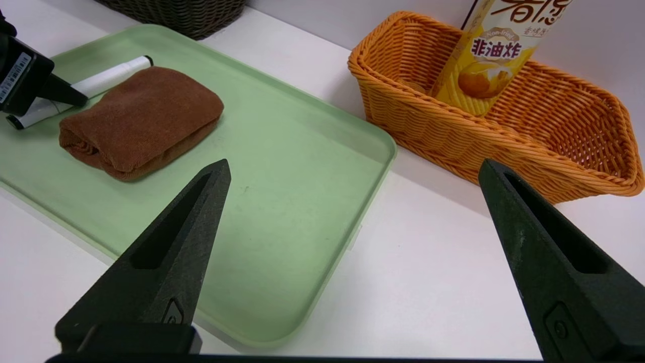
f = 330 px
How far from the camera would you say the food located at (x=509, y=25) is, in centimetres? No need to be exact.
~28 cm.

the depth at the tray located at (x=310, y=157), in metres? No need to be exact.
~0.35 m.

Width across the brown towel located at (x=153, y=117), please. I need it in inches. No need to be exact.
~3 in.

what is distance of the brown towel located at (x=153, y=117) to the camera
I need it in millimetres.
~275 mm.

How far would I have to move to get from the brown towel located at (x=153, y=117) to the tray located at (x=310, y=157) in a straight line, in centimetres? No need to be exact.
~15 cm.

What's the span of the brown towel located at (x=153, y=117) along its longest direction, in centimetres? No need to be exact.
~13 cm.

